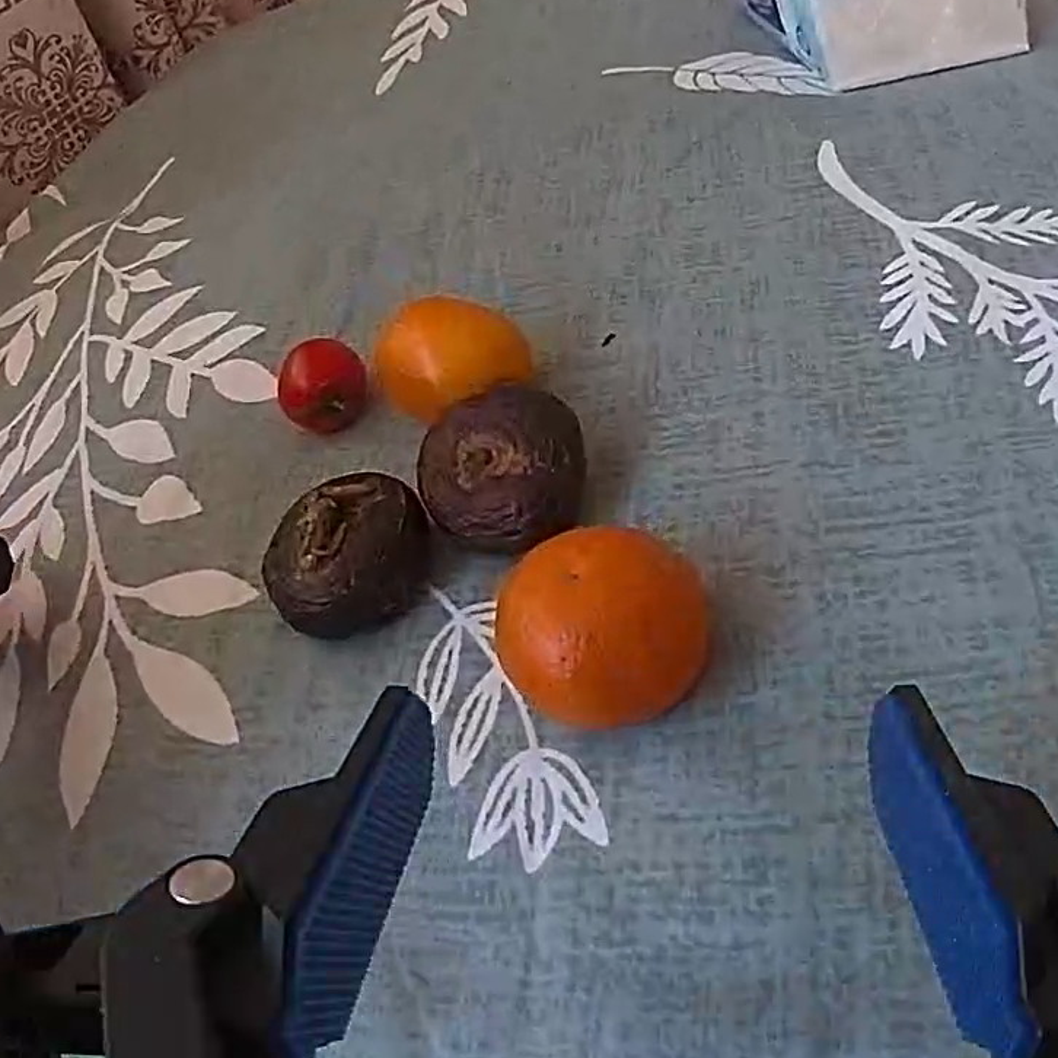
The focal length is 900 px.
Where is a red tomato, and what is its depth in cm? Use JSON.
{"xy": [325, 383], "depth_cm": 23.7}
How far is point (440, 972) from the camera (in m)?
0.141
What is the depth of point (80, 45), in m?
0.518
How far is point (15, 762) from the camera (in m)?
0.190
